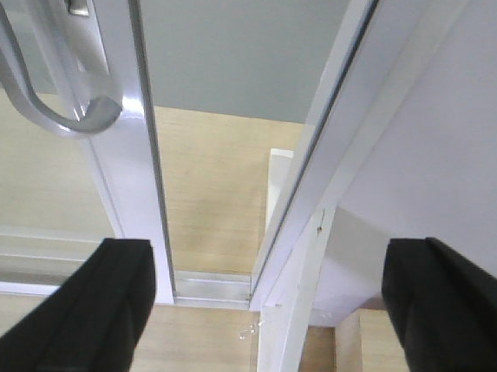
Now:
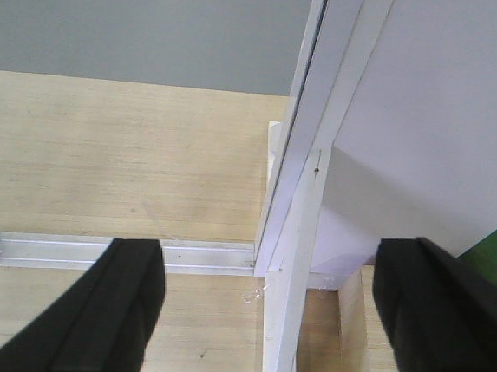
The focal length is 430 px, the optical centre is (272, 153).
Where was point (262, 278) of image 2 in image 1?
[257, 313]
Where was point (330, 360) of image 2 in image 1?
out of view
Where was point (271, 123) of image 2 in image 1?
[272, 151]
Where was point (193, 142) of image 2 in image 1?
[193, 167]
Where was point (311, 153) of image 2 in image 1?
[315, 212]
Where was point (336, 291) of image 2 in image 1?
[333, 329]
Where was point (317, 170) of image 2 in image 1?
[319, 228]
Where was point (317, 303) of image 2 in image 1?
[312, 340]
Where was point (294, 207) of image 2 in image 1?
[294, 259]
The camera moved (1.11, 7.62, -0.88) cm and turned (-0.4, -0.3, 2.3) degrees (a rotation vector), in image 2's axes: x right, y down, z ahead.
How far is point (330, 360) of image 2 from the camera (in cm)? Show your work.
Match in image 1: out of view, so can't triangulate
Depth by eye ≈ 102.0 cm
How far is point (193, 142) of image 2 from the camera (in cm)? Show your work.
Match in image 1: (193, 167)
Lens distortion: small
Without the rotation = (193, 167) rotated by (0.4, 0.3, -2.3) degrees = (196, 167)
Shift in y = 167 - 142 = 25 px
Pixels from centre = 167 - 153 = 14 px
Depth = (focal length * move down - pixels from centre * move ahead) / shift = (430 * 7.62 - 14 * (-0.88)) / 25 = (3276.6 - (-12.32)) / 25 = 3288.92 / 25 = 131.6 cm
